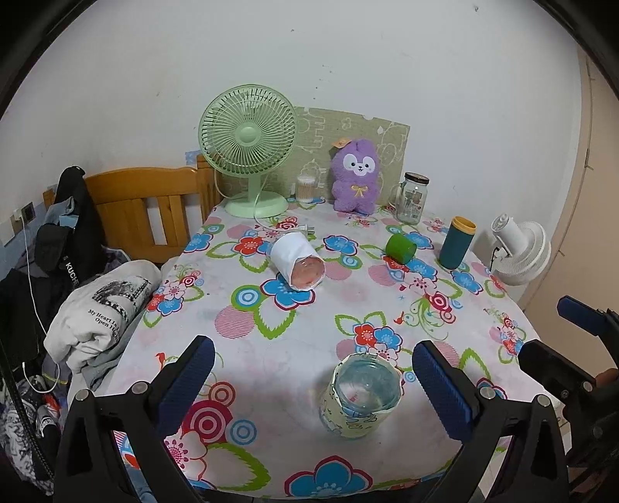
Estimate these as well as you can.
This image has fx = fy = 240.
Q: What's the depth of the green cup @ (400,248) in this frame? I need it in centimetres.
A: The green cup @ (400,248) sits 43.9 cm from the camera.
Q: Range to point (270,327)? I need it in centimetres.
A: The camera is separated from point (270,327) by 30.4 cm.
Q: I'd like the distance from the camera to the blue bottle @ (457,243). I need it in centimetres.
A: From where the picture was taken, the blue bottle @ (457,243) is about 42.7 cm away.
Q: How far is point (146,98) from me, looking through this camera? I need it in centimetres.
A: Point (146,98) appears at a camera distance of 46.1 cm.
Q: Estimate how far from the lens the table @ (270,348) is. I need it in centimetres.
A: The depth of the table @ (270,348) is 27.7 cm.
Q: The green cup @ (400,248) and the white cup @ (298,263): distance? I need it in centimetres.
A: Going straight from the green cup @ (400,248) to the white cup @ (298,263) covers 22.0 cm.
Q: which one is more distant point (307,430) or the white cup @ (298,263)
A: Between point (307,430) and the white cup @ (298,263), the one lying at greater depth is the white cup @ (298,263).
